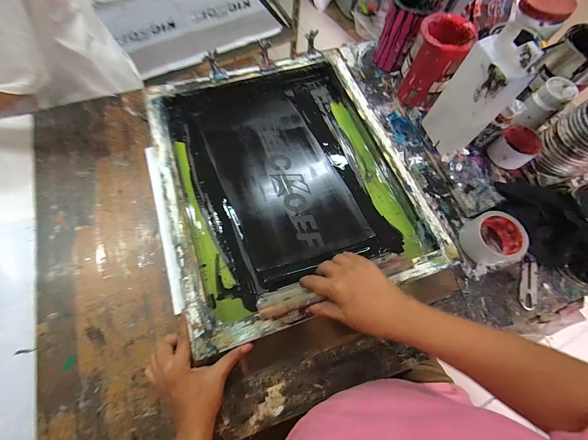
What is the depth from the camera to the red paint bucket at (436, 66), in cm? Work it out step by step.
Edges: (460, 15), (401, 104)
Actual span parallel to the image plane ≈ 23.1 cm
Apparent span = √((460 - 401)² + (104 - 15)²) = 107 px
Focal length ≈ 270 px
Depth = focal length × actual span / apparent span = 270 × 23.1 / 107 = 58.3 cm
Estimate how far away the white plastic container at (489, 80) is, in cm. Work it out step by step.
Edges: (532, 40), (431, 142)
Actual span parallel to the image plane ≈ 26.9 cm
Apparent span = √((532 - 431)² + (142 - 40)²) = 144 px
Depth = focal length × actual span / apparent span = 270 × 26.9 / 144 = 50.4 cm
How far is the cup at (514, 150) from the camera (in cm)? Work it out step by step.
Edges: (532, 130), (496, 166)
Actual span parallel to the image plane ≈ 10.9 cm
Apparent span = √((532 - 496)² + (166 - 130)²) = 51 px
Depth = focal length × actual span / apparent span = 270 × 10.9 / 51 = 57.7 cm
